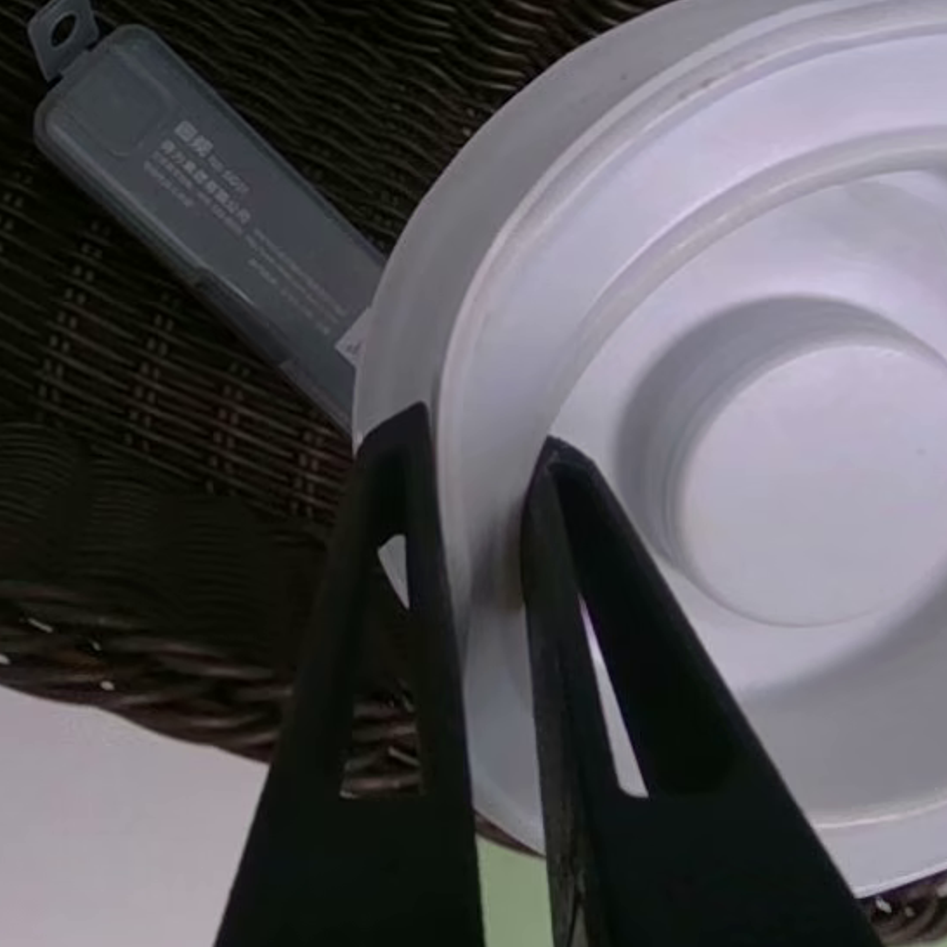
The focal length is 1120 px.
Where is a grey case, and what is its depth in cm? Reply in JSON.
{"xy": [207, 229], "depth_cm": 25.0}
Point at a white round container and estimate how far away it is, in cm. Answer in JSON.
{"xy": [901, 431], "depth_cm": 15.3}
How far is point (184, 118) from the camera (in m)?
0.250
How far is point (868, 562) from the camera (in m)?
0.161
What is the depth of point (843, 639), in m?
0.174
